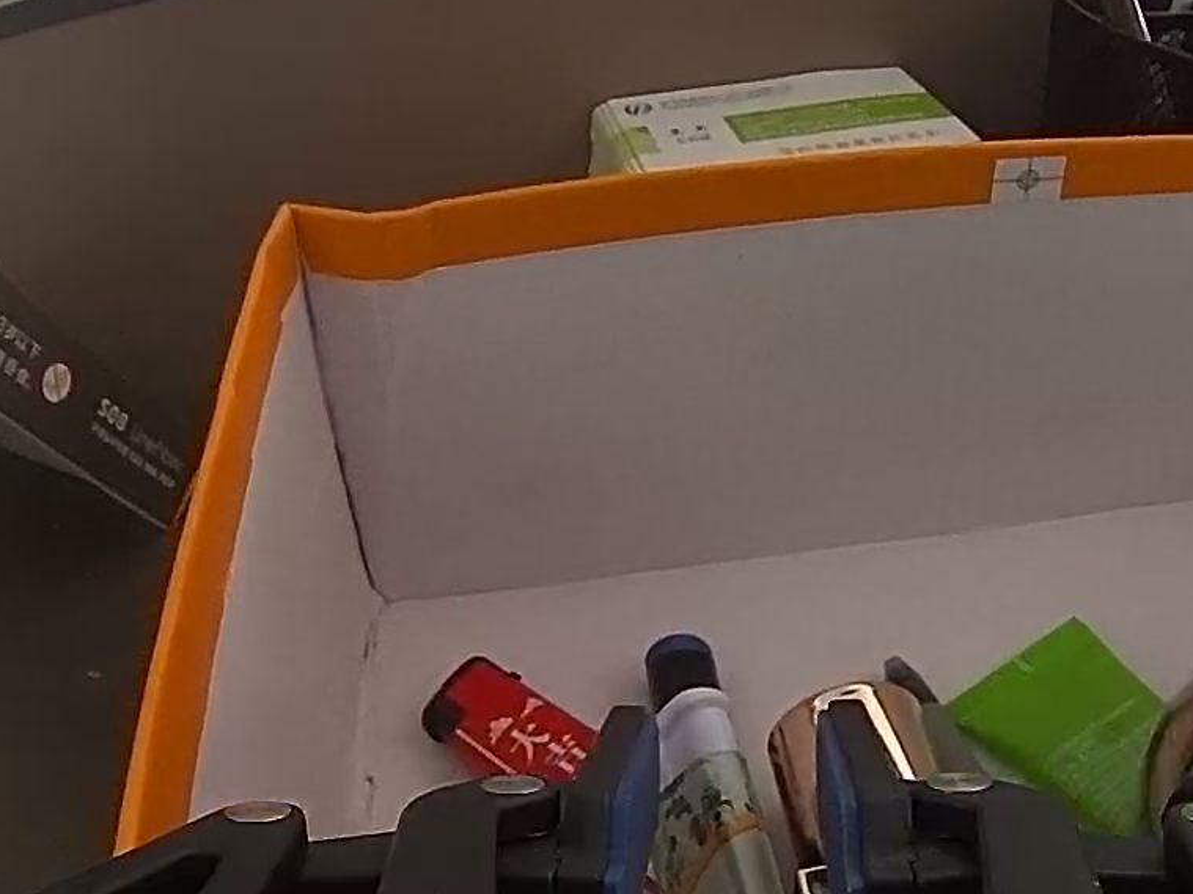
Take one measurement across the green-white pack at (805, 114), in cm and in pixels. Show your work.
Real span ≈ 9.9 cm
Opposite edges: (590, 135), (942, 102)
Span in the image = √((942 − 590)² + (135 − 102)²) = 354 px
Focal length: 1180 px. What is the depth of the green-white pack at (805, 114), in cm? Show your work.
Depth = focal length × real span / span in the image = 1180 × 9.9 / 354 = 33.0 cm
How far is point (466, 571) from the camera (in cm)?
26.0
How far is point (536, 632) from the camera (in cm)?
25.8
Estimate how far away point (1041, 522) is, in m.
0.285
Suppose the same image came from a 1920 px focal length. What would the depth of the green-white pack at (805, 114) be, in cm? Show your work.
Depth = focal length × real span / span in the image = 1920 × 9.9 / 354 = 53.7 cm
